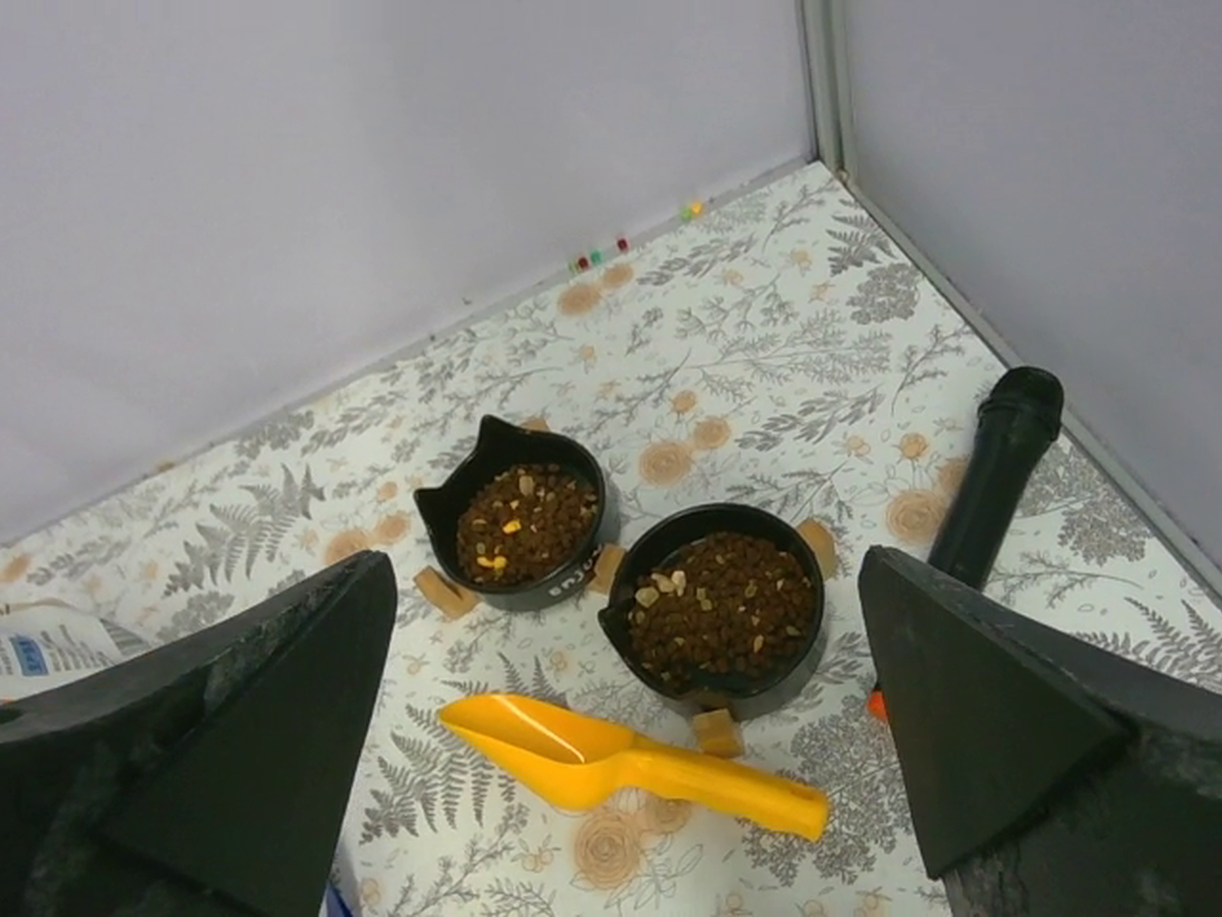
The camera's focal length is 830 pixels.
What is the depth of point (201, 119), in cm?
57.9
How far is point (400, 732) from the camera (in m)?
0.555
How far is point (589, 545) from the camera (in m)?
0.538
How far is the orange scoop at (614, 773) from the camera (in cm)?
47.5
